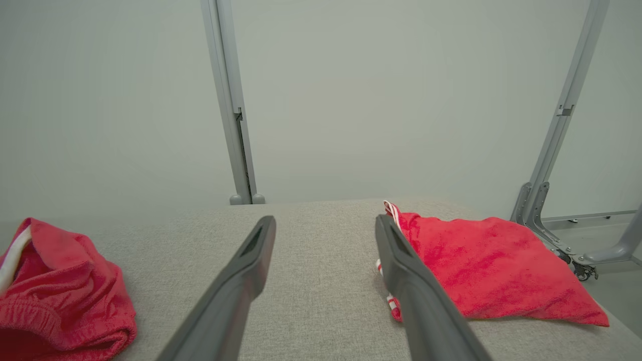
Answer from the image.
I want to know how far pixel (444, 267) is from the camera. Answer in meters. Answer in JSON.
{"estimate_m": 0.266}
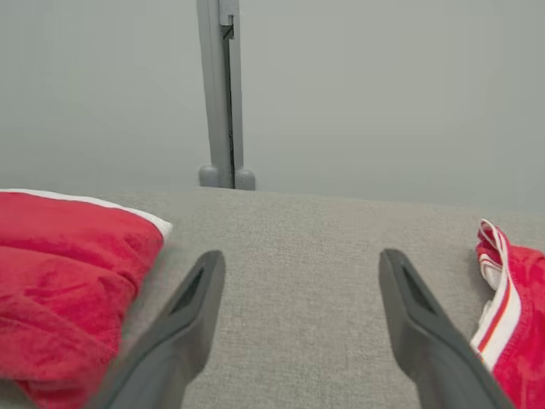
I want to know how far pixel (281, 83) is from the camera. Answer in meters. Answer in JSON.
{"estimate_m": 0.682}
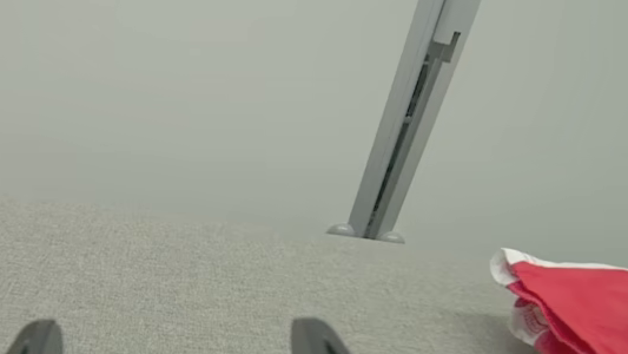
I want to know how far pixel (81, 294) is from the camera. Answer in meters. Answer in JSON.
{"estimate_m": 0.302}
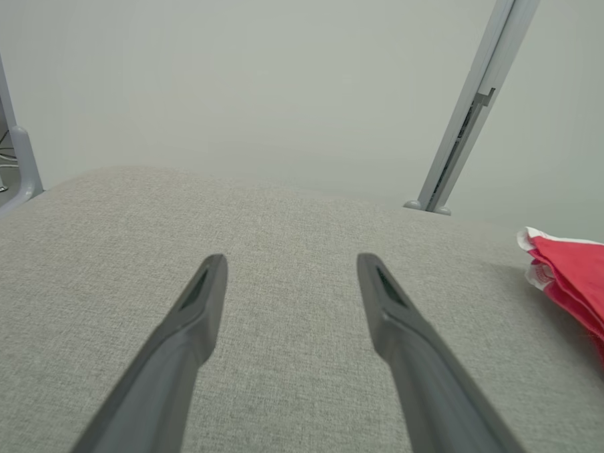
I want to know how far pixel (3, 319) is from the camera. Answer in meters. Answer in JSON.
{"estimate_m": 0.197}
